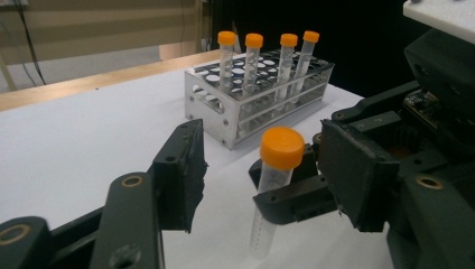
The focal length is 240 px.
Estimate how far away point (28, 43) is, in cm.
117.9
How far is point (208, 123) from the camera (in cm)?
33.1
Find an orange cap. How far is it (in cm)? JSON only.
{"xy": [282, 145], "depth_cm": 11.7}
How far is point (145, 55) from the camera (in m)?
2.33
